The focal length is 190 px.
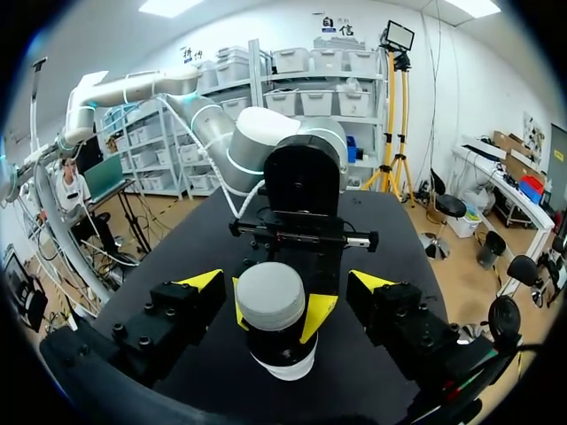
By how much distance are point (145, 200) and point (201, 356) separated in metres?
3.212

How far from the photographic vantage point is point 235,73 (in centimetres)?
137.3

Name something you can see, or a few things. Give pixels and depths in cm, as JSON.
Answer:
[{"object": "cap", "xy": [270, 297], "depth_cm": 9.2}]

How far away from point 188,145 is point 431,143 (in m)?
2.946

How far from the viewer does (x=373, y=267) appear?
33.4 cm

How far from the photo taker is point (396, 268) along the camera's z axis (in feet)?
1.054

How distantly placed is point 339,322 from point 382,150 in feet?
6.036

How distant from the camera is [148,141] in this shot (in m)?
2.001

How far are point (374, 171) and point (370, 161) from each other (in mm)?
192

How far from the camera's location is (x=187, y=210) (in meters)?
2.071

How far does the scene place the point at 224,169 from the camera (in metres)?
0.351

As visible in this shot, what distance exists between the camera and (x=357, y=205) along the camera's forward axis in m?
0.543

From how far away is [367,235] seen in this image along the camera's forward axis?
160mm

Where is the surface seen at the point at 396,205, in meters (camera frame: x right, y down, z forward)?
(0.348, -0.010, 0.526)

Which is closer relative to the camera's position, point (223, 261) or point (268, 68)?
point (223, 261)

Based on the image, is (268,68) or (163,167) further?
(163,167)

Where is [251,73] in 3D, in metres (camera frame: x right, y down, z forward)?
(-0.338, -1.262, 1.375)

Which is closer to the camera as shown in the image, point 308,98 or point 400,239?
point 400,239
